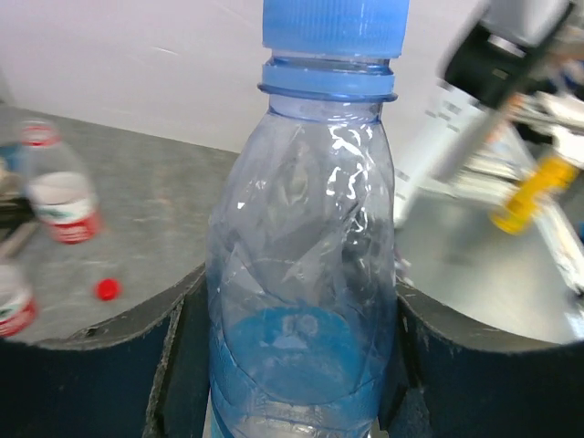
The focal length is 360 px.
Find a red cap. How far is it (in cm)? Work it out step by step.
Pixel: (108, 289)
Edge pixels: (95, 289), (121, 289)
Size in the image = 121 - 95 = 26 px
Actual size ~ 3.5 cm
Depth = focal length * actual size / size in the image = 360 * 3.5 / 26 = 48.5 cm
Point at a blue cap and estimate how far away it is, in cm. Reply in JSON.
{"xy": [338, 27], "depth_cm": 6.9}
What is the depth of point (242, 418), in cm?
9.3
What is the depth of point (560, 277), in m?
0.718
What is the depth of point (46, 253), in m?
0.535
